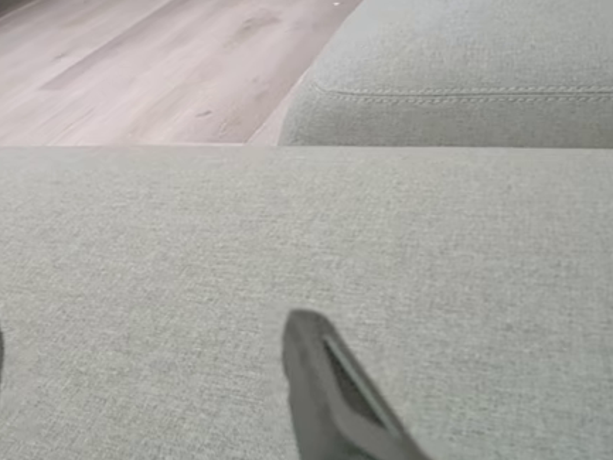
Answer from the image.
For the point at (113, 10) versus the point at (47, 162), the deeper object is the point at (113, 10).
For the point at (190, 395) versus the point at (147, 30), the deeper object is the point at (147, 30).
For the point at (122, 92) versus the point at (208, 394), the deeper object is the point at (122, 92).
